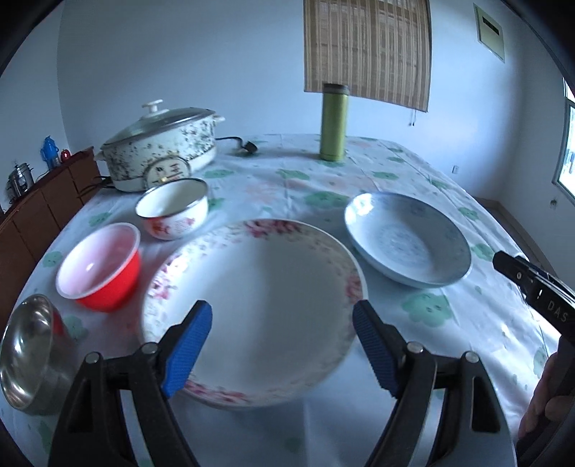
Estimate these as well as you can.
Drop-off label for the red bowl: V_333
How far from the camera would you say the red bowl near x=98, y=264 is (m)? 0.202 metres or so.
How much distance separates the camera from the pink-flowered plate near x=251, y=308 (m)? About 0.187 metres.
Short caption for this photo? Floral dishes on a table
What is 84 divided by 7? 84 divided by 7 is 12.
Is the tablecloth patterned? Yes, the tablecloth has a pattern on it.
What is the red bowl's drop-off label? V_333
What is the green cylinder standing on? The green cylinder is standing on the table.
